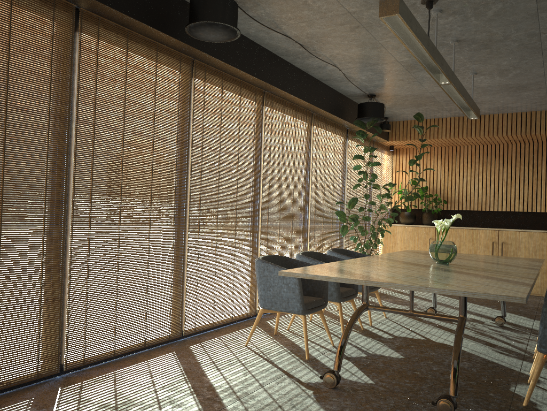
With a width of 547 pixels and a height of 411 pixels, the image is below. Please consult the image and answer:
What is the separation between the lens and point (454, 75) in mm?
5242

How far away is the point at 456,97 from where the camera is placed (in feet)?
18.7

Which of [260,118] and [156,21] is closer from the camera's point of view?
[156,21]

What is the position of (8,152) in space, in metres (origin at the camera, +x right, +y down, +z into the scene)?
(-1.95, -0.39, 3.49)

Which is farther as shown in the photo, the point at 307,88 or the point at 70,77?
the point at 307,88

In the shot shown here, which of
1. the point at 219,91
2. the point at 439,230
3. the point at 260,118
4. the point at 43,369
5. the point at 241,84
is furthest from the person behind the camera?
the point at 260,118

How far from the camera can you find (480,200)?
10329mm

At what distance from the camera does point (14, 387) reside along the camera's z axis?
3588mm

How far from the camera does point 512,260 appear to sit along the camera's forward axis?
5845mm

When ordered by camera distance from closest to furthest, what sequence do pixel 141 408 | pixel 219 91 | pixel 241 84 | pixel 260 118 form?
pixel 141 408 → pixel 219 91 → pixel 241 84 → pixel 260 118

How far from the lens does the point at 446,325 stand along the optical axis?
6308 mm

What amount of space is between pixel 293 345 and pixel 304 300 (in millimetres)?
548

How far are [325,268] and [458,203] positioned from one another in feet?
24.0

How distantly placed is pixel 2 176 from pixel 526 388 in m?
4.51

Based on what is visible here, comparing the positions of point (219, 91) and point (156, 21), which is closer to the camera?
point (156, 21)

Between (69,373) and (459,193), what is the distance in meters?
9.16

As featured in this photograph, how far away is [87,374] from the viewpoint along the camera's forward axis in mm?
3976

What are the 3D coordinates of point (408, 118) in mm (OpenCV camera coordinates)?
(2827, -1812, 9890)

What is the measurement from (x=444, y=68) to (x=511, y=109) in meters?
4.87

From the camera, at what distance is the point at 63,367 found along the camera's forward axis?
3.95 metres

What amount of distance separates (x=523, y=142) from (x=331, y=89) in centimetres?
472

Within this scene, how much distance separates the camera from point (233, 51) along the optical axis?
5422 millimetres

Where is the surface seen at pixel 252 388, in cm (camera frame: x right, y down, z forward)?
(-16, 146, 380)
